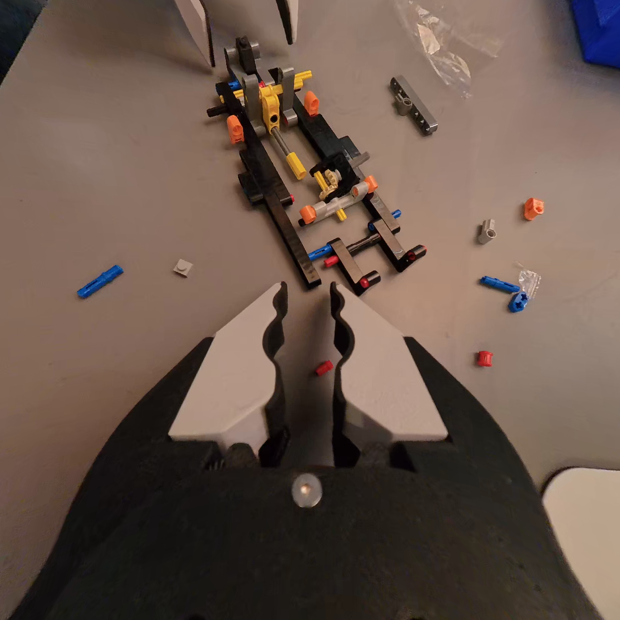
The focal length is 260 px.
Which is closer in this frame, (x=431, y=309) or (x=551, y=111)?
(x=431, y=309)

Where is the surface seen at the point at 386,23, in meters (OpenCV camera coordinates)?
(0.067, -0.252, 0.228)

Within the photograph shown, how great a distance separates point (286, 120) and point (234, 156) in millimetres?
45

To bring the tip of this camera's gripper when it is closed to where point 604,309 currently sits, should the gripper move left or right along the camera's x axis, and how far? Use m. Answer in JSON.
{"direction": "right", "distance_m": 0.202}

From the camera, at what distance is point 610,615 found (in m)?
0.129

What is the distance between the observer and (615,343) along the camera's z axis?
0.568 ft

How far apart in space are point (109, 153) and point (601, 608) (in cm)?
37.2

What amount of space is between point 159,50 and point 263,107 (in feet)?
0.343

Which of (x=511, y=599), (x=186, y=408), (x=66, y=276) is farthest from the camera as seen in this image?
(x=66, y=276)

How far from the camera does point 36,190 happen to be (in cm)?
15.5

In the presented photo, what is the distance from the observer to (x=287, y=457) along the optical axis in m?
0.135

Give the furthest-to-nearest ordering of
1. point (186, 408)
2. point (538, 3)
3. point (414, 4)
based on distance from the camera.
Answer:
point (538, 3) → point (414, 4) → point (186, 408)

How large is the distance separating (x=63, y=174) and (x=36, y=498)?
0.580 feet

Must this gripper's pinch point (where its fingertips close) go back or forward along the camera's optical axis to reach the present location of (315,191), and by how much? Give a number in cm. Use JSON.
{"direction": "forward", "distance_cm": 2.5}

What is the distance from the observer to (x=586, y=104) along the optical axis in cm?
23.0

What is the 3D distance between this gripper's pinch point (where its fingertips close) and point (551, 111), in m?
0.268

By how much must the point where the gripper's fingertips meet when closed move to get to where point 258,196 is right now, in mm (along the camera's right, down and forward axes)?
(-32, -56, 9)

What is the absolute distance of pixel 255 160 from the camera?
168 millimetres

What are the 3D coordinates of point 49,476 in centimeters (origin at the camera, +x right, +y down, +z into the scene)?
(-12.2, 7.8, 12.1)

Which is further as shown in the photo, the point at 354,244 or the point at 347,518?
the point at 354,244

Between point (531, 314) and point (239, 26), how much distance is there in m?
0.309

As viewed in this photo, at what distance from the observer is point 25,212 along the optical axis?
0.151m

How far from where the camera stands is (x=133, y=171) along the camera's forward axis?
166 millimetres

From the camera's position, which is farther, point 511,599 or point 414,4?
point 414,4

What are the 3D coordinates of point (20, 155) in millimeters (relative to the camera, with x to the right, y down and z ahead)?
(-178, -95, 160)

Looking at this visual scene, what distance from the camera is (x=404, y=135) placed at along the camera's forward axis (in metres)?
0.199

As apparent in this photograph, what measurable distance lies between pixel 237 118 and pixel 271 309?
150mm
